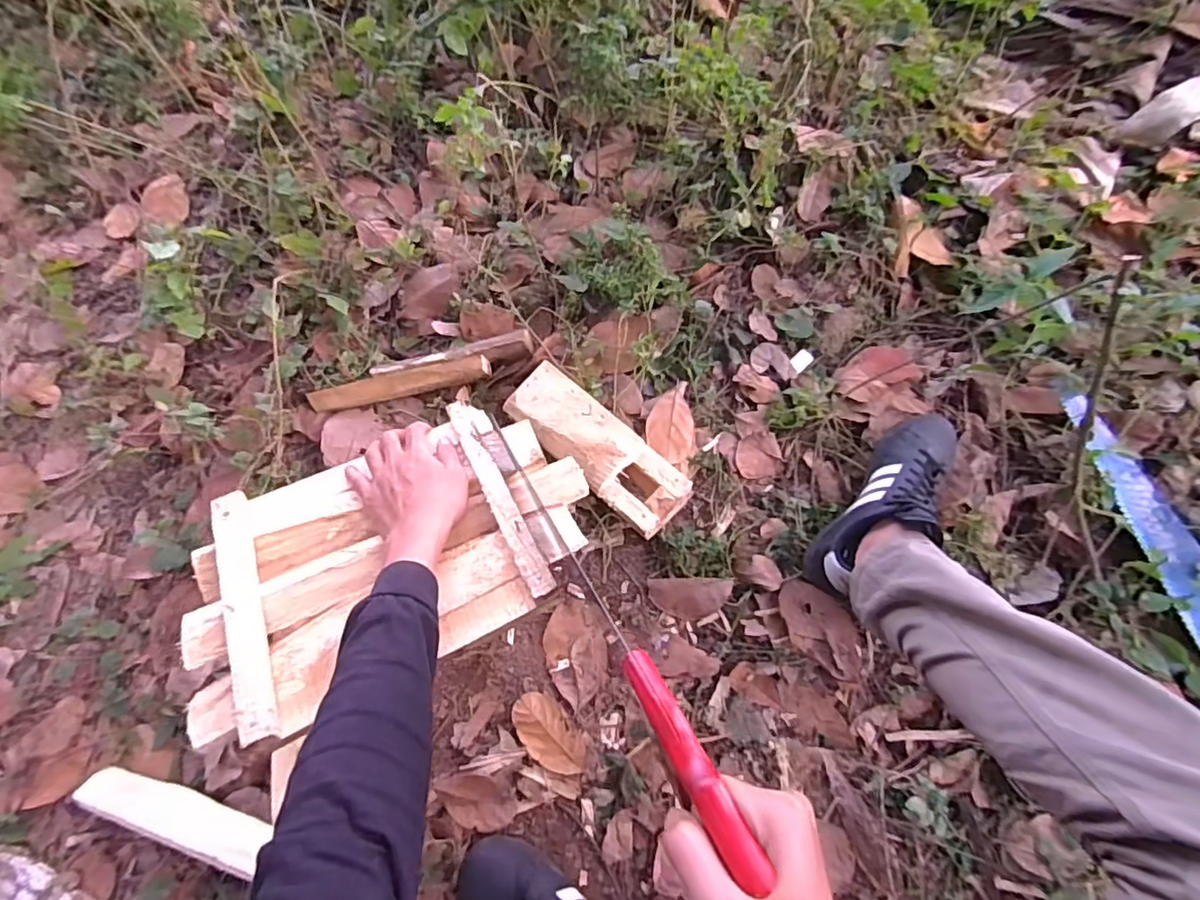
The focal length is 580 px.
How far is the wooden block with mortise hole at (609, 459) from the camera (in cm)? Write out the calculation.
Opposite edges: (521, 383), (674, 516)
Physical size ≈ 27.5 cm
Size in the image = √((674 - 521)² + (516 - 383)²) = 203 px
Depth = focal length × physical size / size in the image = 580 × 27.5 / 203 = 78.6 cm
